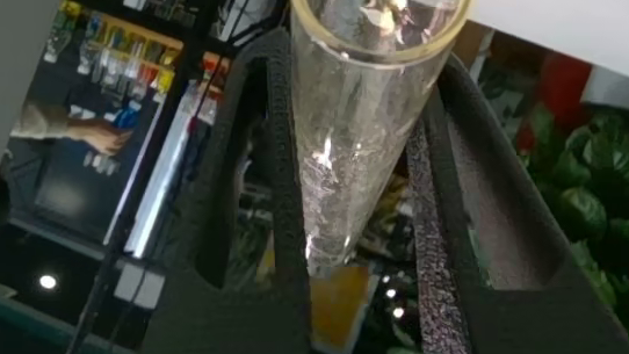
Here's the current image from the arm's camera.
[request] The spot at (622, 2) to the spot at (109, 172), how far?
A: 4.24 m
B: 1.99 m
[reply] A
[request] The spot at (211, 110) to the spot at (5, 105), how far?
A: 1.47 m
B: 3.04 m
[reply] A
[request] The spot at (617, 113) to the spot at (172, 34), how far?
A: 2.79 m
B: 1.40 m
C: 5.58 m
D: 0.70 m
[reply] B
[request] Of the spot at (5, 105) and the spot at (172, 34), is the latter farther from the camera?
A: No
B: Yes
[reply] B
[request] Estimate depth: the spot at (617, 113).
A: 0.60 m
B: 1.19 m
C: 0.30 m
D: 2.37 m
[reply] D
